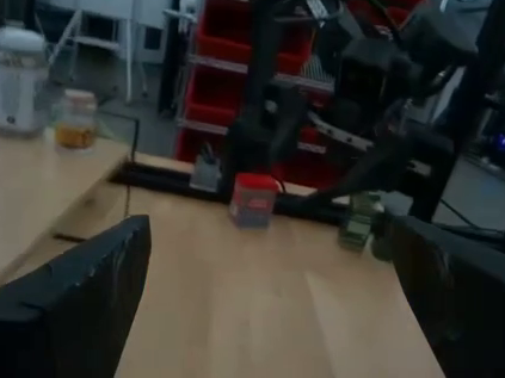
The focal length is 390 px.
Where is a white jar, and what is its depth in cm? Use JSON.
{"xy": [18, 57], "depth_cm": 38.2}
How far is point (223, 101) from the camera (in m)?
2.095
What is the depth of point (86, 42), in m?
4.901
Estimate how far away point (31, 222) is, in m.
0.268
